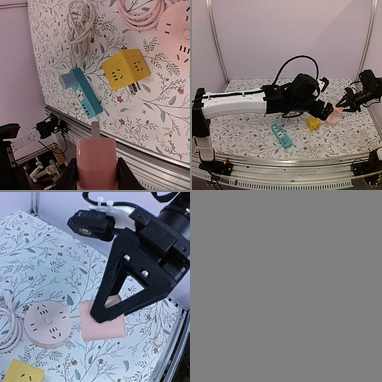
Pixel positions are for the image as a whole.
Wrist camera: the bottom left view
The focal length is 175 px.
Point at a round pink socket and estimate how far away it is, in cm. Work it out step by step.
Pixel: (47, 325)
Opposite edges: (25, 330), (70, 319)
Span in the image = √((70 - 25)² + (330 - 319)²) = 46 px
Actual span ≈ 9.5 cm
Distance = focal length × actual span / span in the image = 175 × 9.5 / 46 = 36.1 cm
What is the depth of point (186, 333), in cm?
43.1
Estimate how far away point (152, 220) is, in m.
0.118
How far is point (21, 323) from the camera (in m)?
0.373
